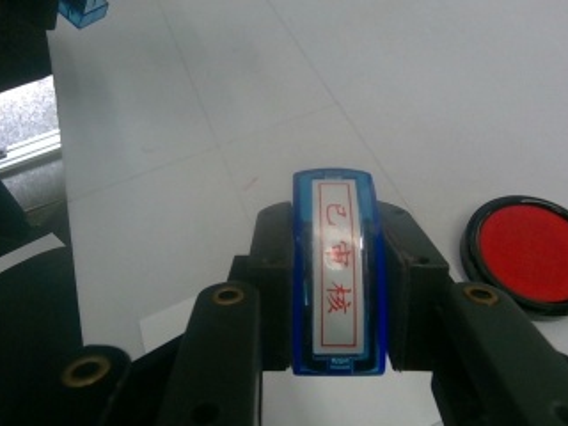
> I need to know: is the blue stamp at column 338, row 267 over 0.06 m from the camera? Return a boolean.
True
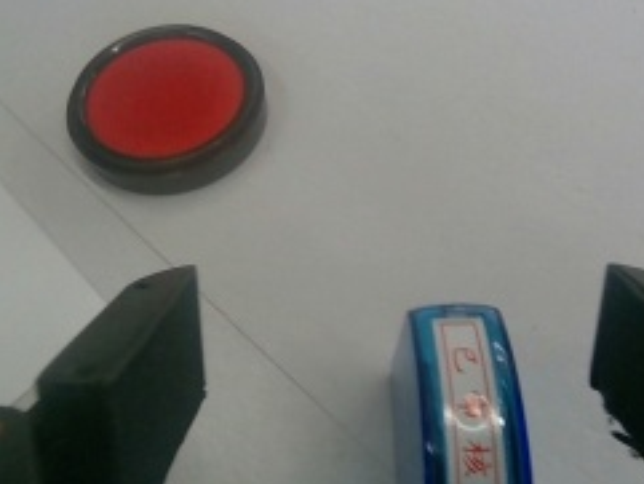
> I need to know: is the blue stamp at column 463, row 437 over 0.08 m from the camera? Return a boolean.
True
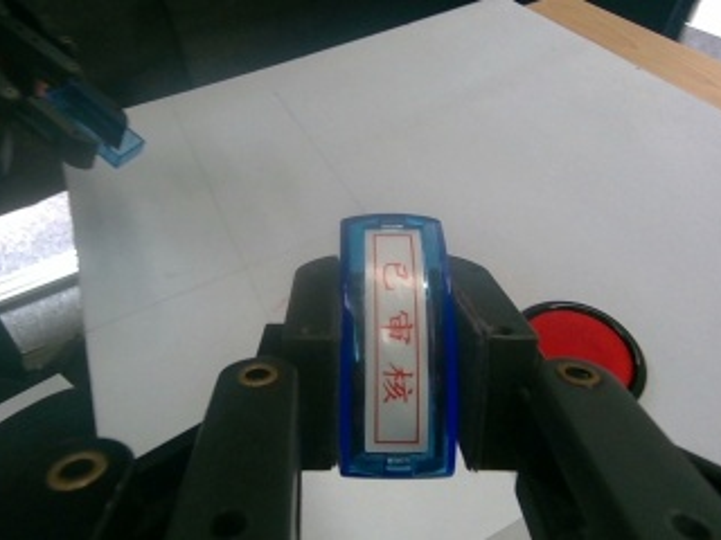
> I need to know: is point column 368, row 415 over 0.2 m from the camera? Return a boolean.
False
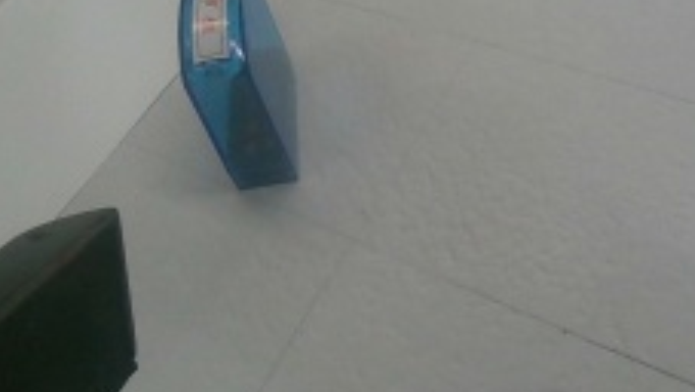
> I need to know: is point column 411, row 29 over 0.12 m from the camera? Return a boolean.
True
